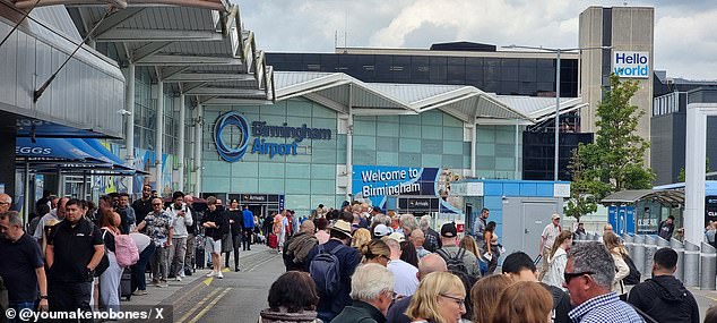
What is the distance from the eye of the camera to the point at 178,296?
20719 mm

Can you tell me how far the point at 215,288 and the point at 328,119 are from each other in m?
44.0

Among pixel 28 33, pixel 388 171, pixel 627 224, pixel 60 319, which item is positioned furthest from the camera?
pixel 388 171

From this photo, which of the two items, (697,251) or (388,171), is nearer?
(697,251)

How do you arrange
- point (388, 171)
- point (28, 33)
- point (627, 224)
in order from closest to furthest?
point (28, 33)
point (627, 224)
point (388, 171)

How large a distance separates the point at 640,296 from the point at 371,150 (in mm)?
58983

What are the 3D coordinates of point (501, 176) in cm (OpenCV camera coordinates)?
(905, 93, 7344)

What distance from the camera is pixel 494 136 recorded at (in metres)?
73.6

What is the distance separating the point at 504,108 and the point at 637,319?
6403 cm

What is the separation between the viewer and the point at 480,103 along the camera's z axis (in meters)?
69.7

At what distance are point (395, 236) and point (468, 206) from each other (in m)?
25.8

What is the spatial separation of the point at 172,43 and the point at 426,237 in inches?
923

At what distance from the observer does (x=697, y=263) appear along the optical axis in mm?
28922

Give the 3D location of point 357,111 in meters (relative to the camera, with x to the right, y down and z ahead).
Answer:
(-0.03, -2.91, 67.75)

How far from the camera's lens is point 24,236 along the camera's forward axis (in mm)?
11742

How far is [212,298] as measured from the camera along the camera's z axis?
21.7 meters

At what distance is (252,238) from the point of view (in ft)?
175

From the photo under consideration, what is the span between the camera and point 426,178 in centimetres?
7056

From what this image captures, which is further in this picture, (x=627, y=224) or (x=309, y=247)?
(x=627, y=224)

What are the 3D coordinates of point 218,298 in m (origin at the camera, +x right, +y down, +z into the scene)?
(-2.62, 2.56, 21.73)

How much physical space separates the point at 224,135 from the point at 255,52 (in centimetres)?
2049

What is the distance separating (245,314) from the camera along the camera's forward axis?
1895 centimetres

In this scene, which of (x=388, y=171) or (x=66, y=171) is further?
(x=388, y=171)
